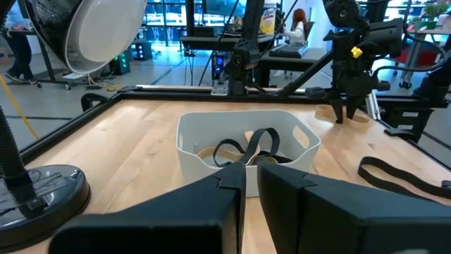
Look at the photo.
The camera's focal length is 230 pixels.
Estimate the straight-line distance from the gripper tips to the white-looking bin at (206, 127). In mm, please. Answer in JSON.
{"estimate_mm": 299}
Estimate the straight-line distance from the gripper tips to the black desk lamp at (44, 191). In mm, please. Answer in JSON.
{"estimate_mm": 301}
